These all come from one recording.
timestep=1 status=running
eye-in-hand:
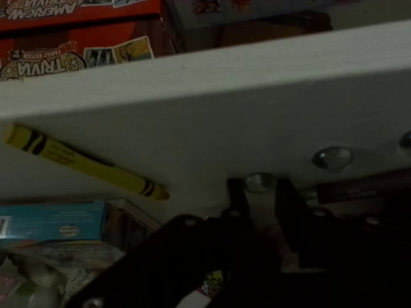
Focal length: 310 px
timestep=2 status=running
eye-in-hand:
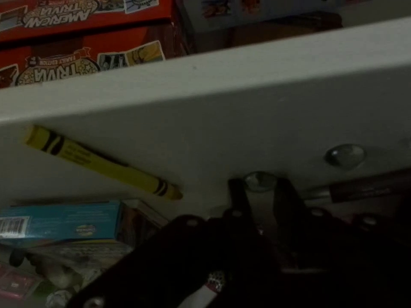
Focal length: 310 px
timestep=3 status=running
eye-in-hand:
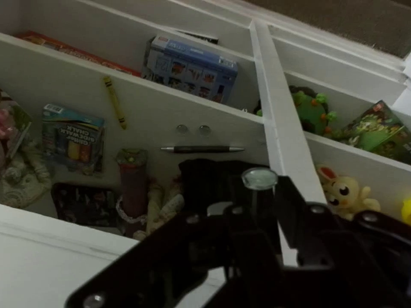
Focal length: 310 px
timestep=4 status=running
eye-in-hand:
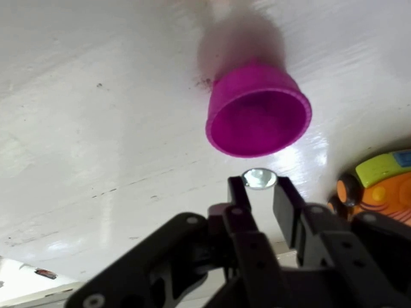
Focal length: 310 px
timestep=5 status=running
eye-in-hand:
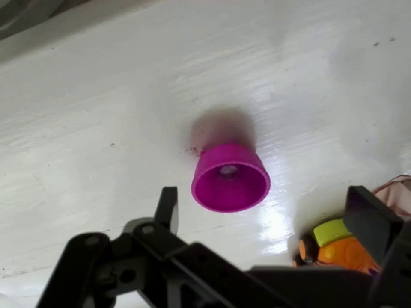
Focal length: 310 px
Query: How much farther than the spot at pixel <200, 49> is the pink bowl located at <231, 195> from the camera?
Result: roughly 7.1 cm
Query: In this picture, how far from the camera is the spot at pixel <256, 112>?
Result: roughly 22.9 cm
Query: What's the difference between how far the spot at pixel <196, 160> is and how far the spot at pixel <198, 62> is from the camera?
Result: roughly 6.0 cm
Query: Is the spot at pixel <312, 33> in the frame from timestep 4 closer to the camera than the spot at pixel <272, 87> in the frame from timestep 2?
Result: no
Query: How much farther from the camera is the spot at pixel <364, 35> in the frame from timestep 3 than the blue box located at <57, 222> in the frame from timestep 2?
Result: 84.8 cm
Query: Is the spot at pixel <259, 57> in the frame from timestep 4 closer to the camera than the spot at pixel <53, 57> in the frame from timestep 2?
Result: yes
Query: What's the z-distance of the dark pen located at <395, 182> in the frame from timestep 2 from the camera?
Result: roughly 15.6 cm
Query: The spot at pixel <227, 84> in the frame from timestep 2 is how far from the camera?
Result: roughly 11.1 cm
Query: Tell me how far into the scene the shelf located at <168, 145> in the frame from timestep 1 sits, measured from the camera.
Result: roughly 13.9 cm
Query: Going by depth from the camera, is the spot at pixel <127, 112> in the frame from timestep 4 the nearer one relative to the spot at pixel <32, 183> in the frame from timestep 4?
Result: yes
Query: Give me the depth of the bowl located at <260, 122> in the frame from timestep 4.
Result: roughly 20.7 cm
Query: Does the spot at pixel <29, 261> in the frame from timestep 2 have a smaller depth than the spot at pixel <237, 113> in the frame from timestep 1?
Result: no
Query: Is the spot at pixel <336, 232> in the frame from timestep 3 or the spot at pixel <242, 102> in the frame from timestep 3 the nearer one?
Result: the spot at pixel <336, 232> in the frame from timestep 3
